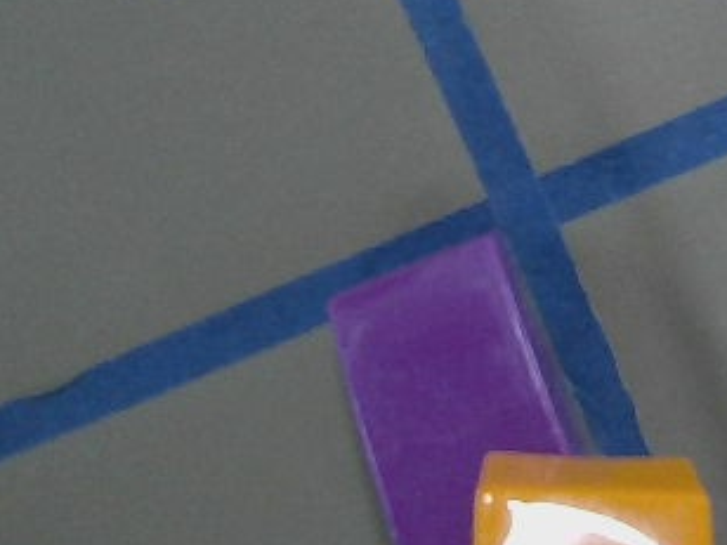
The depth of the spot at pixel 67,152 is 0.22 m.
The spot at pixel 166,406 appears at a camera distance of 0.22 m.
The estimated depth of the spot at pixel 695,147 from the camera is 0.19 m.
The distance from the spot at pixel 277,326 to the spot at pixel 695,147 is 0.09 m.
From the lens, the spot at pixel 518,69 is about 0.20 m away.
